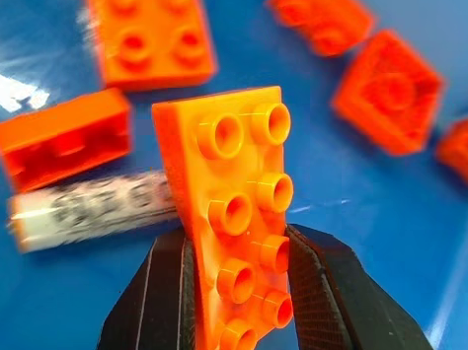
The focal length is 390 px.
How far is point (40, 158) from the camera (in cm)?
10.0
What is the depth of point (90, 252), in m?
0.109
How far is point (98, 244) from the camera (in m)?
0.110
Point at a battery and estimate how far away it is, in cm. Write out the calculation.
Location: (57, 216)
Endpoints: (84, 182), (96, 236)
Apparent size = √((96 - 84)² + (236 - 182)²) = 55 px
Physical size ≈ 1.5 cm
Depth = focal length × physical size / apparent size = 390 × 1.5 / 55 = 10.6 cm
